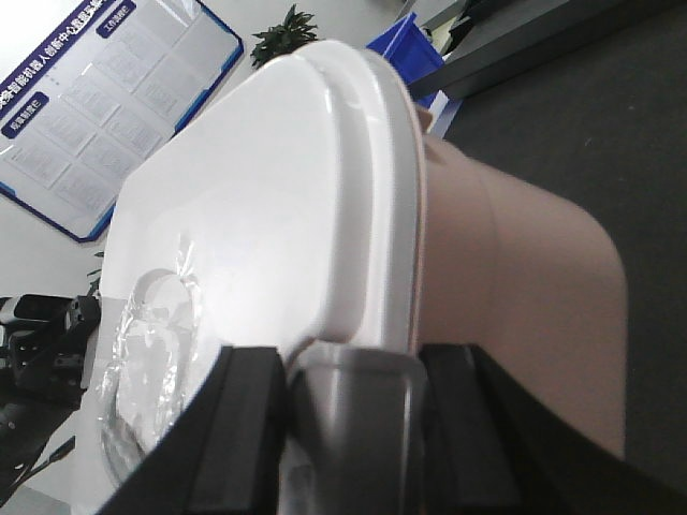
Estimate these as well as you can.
1. Pick the farther one: the grey handle at (x=360, y=387) or the spot at pixel (x=523, y=383).
The spot at pixel (x=523, y=383).
2. Pick the farther one: the spot at pixel (x=474, y=265) or the spot at pixel (x=625, y=160).
The spot at pixel (x=625, y=160).
3. Pick the farther one: the white bin at (x=515, y=269) or the spot at pixel (x=663, y=210).
The spot at pixel (x=663, y=210).
4. Pick the farther one: the spot at pixel (x=335, y=363) or the spot at pixel (x=11, y=481).
The spot at pixel (x=11, y=481).
5. From the camera, how far is the spot at pixel (x=618, y=239)?
About 51.4 cm.
6. For the log: distance between the white bin at (x=515, y=269) and the grey handle at (x=360, y=387)?
About 6.0 cm.
